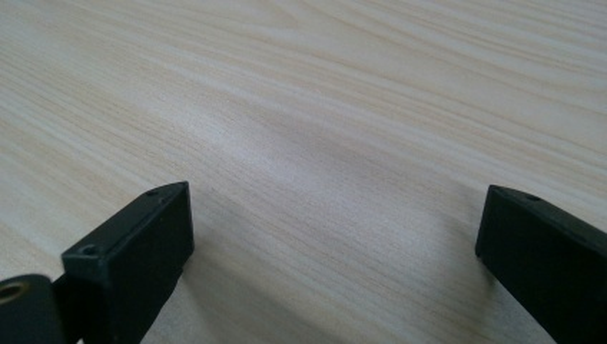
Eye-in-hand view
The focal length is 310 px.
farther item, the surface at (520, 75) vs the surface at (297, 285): surface at (520, 75)
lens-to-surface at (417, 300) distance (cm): 9
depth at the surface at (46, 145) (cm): 12
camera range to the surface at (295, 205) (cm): 11
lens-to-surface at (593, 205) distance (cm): 11
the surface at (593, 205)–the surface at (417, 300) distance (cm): 7
